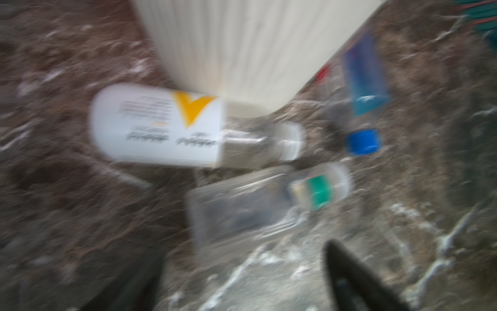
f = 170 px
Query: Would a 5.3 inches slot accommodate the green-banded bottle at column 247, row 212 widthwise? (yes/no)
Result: Yes
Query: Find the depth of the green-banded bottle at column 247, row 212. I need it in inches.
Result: 5.6 inches.
